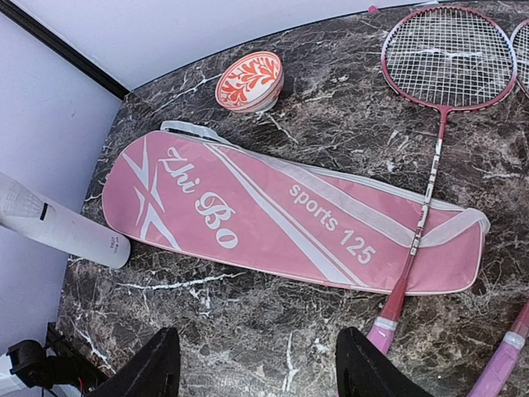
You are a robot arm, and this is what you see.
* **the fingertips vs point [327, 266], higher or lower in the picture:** lower
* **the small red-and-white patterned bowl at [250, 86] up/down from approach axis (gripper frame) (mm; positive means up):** 64
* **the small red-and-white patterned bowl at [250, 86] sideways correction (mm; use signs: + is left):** 12
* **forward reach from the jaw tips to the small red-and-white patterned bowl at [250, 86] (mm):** 422
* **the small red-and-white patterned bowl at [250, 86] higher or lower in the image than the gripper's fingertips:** higher
